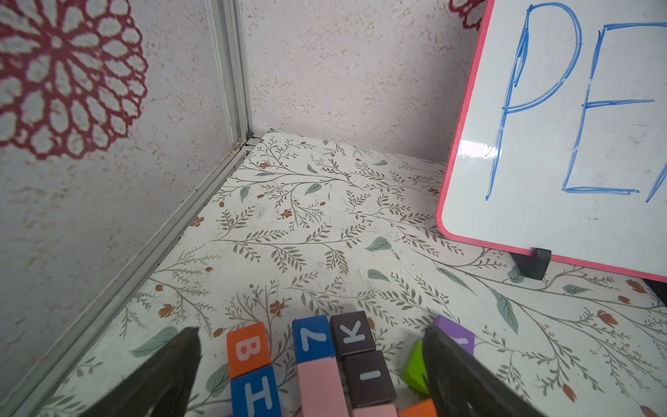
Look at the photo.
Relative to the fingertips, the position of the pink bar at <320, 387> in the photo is lower.
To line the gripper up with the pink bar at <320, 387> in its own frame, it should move 0.2 centimetres to the right and 8.9 centimetres down.
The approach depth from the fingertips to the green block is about 3.7 centimetres.
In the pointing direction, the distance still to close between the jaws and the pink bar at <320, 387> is 2.9 centimetres.
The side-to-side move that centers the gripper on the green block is 7.0 centimetres to the right.
